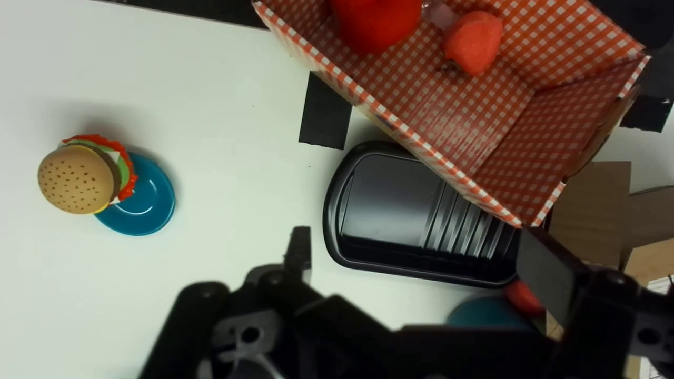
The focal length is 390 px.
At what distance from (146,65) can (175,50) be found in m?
0.033

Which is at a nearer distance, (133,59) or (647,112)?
(133,59)

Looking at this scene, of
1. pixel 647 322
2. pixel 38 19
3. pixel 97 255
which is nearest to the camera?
pixel 647 322

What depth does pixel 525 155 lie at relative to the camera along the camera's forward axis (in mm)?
358

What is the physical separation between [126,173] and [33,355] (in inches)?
12.83

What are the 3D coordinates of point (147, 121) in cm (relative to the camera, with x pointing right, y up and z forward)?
(-20.0, 7.3, 40.6)

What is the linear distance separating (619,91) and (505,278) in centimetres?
24.9

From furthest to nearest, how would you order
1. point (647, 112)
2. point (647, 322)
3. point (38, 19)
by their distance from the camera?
point (647, 112) → point (38, 19) → point (647, 322)

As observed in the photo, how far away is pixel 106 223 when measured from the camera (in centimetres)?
43.8

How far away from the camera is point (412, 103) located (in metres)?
0.404

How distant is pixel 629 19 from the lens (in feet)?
1.261

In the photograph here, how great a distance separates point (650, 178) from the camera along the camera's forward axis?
0.445 metres

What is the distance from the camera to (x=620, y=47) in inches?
11.66

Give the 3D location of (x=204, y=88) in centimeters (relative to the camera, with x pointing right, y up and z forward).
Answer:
(-13.7, 10.5, 39.6)

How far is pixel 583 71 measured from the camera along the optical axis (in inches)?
13.40

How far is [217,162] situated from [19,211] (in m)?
0.235

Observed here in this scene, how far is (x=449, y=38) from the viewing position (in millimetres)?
359

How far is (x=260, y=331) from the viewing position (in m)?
0.116

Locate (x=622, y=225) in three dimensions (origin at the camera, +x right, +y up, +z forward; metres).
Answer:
(0.256, -0.031, 0.350)

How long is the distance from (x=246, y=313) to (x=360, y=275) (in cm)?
38.3

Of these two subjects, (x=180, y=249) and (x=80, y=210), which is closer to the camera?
(x=80, y=210)

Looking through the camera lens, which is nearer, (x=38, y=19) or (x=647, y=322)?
(x=647, y=322)

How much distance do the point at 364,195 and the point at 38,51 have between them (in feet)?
1.174
